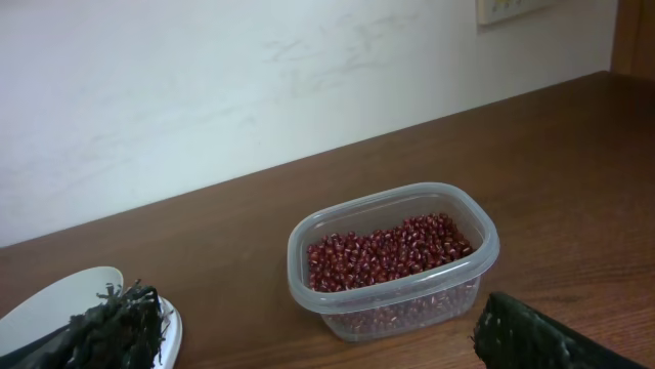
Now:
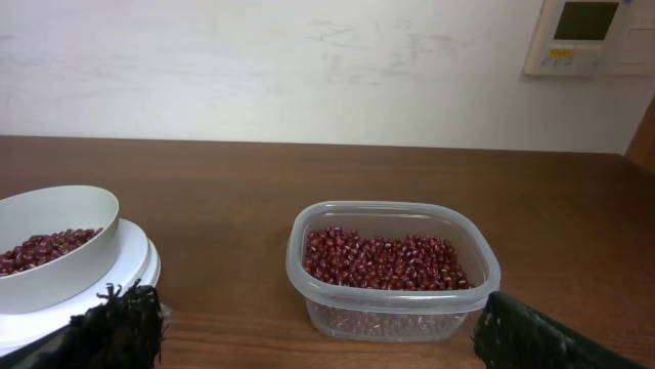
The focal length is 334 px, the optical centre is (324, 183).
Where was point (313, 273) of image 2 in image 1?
[319, 285]
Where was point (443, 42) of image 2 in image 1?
[390, 23]
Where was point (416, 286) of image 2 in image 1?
[423, 267]
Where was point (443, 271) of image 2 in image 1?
[446, 244]
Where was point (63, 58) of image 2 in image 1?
[46, 155]
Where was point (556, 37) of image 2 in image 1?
out of view
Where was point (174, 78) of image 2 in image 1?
[151, 140]
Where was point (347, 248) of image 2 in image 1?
[348, 251]
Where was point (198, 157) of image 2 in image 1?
[195, 206]
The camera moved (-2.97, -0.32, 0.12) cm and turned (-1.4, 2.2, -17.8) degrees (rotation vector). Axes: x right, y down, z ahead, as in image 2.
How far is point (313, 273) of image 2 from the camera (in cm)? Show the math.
Match in image 1: (319, 285)
Lens distortion: small
Without the rotation = (319, 285) rotated by (1.4, -2.2, 17.8) degrees = (277, 268)
Shift in x = 277 - 313 = -36 px
Pixels from centre = 277 - 324 = -47 px
Depth = (focal length * move right - pixels from centre * move ahead) / shift = (334 * (-2.97) - (-47) * 0.12) / (-36) = (-991.98 - (-5.64)) / (-36) = -986.34 / (-36) = 27.4 cm
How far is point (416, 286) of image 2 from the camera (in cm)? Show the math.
Match in image 1: (423, 267)
Lens distortion: small
Without the rotation = (423, 267) rotated by (1.4, -2.2, 17.8) degrees = (380, 282)
Shift in x = 380 - 416 = -36 px
Pixels from centre = 380 - 324 = 56 px
Depth = (focal length * move right - pixels from centre * move ahead) / shift = (334 * (-2.97) - 56 * 0.12) / (-36) = (-991.98 - 6.72) / (-36) = -998.7 / (-36) = 27.7 cm
